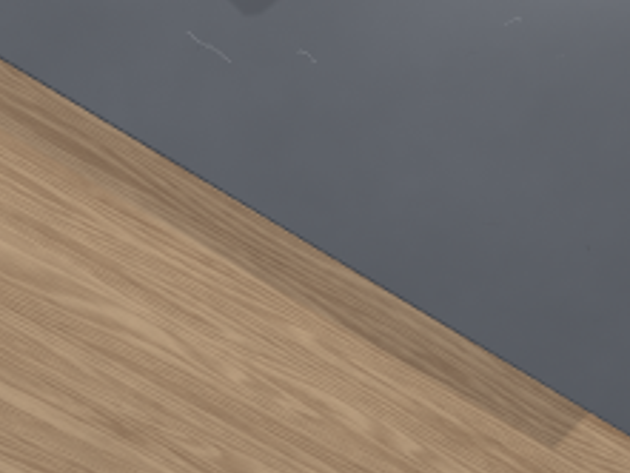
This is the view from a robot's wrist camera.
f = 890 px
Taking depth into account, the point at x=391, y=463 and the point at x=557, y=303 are 94.8 centimetres apart.
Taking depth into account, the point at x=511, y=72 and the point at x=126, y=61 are 15.7 centimetres apart.
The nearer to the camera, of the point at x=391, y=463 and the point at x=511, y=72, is the point at x=511, y=72.
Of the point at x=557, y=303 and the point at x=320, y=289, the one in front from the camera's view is the point at x=557, y=303.
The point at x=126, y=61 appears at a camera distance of 35.0 centimetres.
